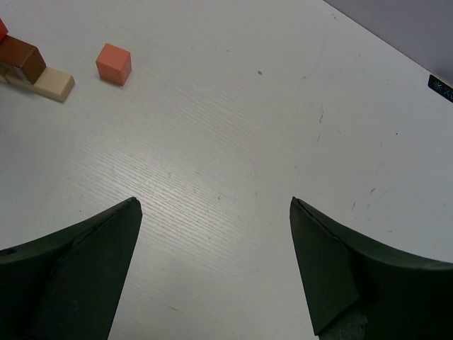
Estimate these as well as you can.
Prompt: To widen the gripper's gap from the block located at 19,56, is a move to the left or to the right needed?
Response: Right

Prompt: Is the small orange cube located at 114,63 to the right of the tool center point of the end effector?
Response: No

